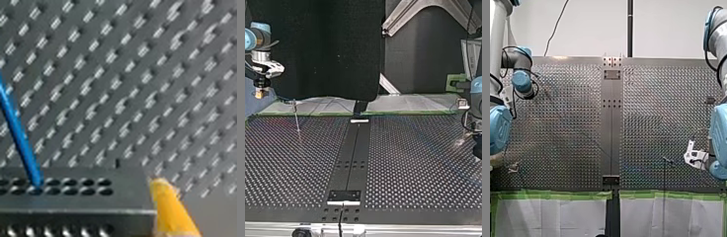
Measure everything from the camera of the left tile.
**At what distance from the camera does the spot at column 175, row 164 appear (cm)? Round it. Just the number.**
42

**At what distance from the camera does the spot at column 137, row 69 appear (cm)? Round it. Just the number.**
37

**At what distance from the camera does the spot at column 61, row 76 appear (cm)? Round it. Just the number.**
36

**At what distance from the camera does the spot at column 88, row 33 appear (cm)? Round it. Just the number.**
35

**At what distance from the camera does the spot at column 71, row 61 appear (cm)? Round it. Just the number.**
36

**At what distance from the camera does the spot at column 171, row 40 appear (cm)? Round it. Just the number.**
36

